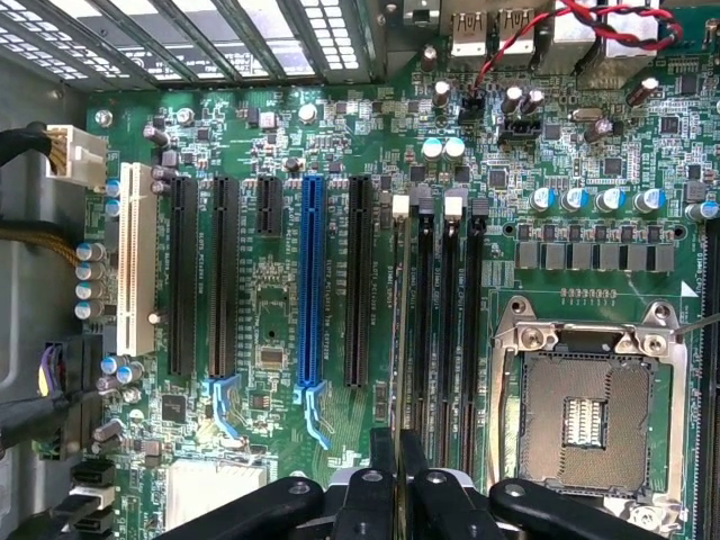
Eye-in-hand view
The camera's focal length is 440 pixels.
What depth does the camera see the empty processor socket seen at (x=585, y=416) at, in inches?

around 7.2 in

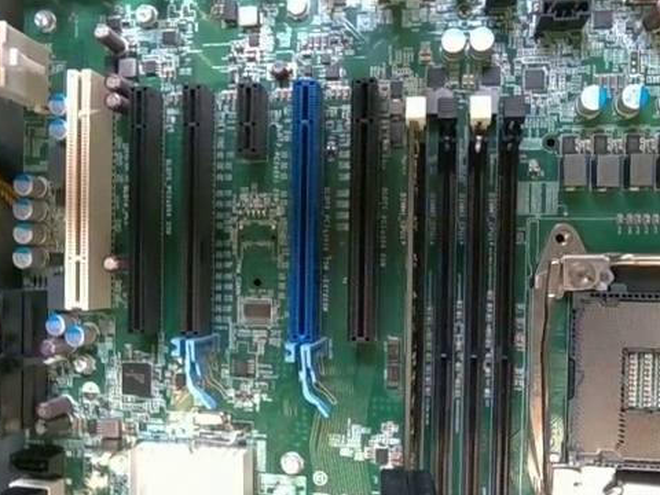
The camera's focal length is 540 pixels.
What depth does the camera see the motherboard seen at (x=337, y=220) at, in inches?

around 7.7 in

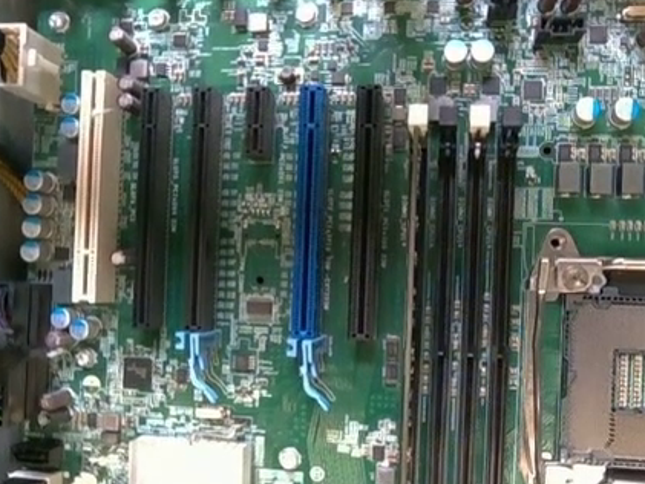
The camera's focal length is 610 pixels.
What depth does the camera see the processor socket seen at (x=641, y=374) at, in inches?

around 7.8 in

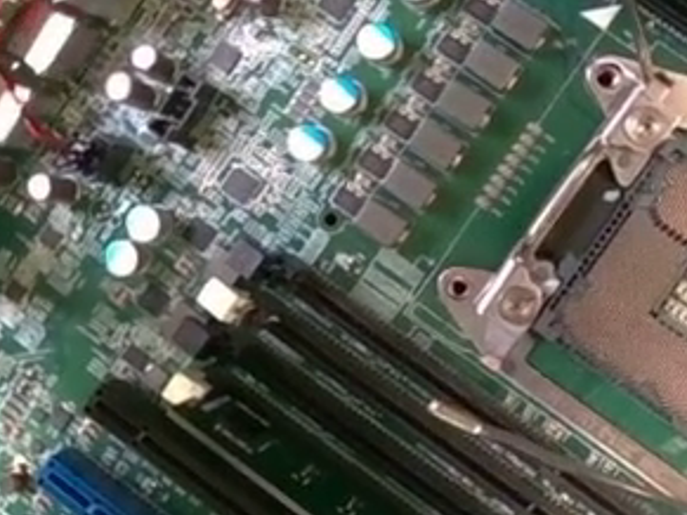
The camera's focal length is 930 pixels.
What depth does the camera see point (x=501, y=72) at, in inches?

around 7.7 in

